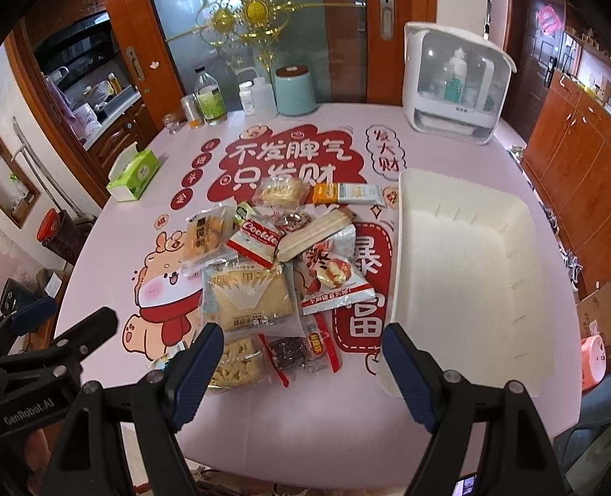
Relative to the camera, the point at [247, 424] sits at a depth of 0.251 m.
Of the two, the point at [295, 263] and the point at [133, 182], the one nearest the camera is the point at [295, 263].
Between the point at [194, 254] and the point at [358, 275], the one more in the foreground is the point at [358, 275].
